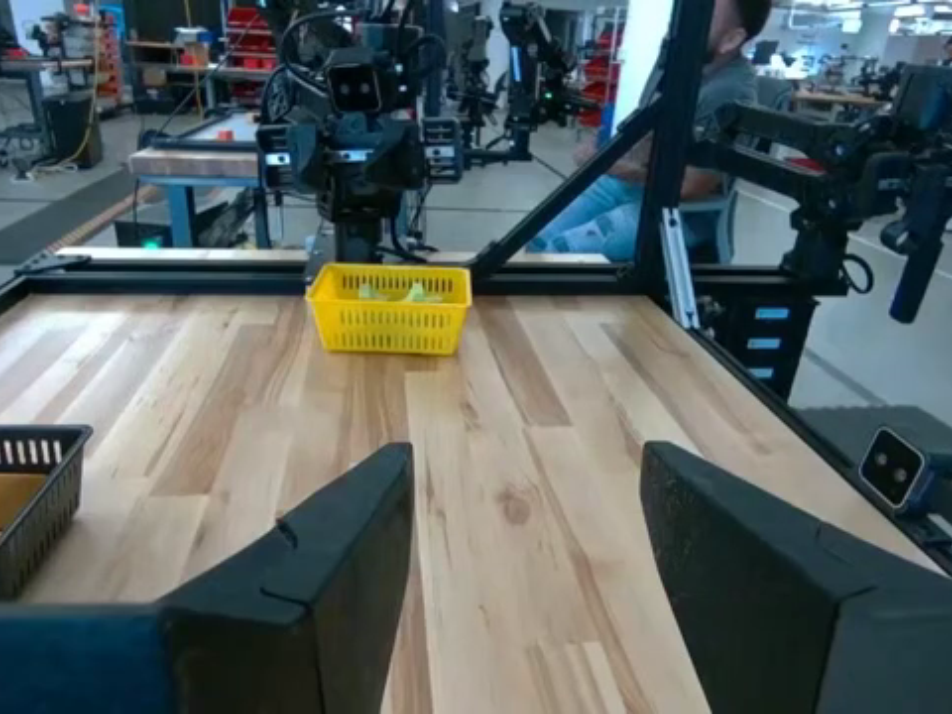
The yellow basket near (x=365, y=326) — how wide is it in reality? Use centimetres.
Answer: My estimate is 14.1 centimetres.
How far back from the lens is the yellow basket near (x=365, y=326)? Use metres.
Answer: The depth is 0.605 metres.
